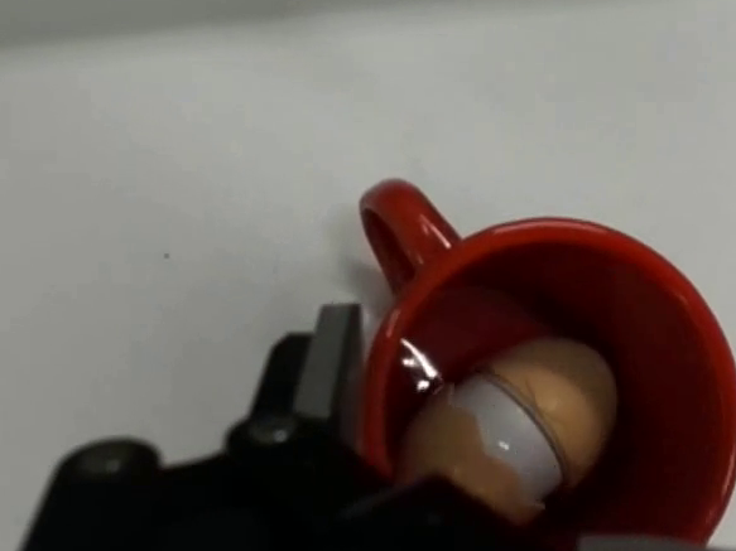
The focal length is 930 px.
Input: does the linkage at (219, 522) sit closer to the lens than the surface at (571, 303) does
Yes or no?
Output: Yes.
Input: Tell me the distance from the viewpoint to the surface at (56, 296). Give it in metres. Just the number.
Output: 0.28
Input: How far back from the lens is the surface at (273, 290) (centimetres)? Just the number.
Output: 29
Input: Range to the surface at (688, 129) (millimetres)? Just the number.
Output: 306
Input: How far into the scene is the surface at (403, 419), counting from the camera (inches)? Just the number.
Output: 10
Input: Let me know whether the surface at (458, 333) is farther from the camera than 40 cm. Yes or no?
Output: No.
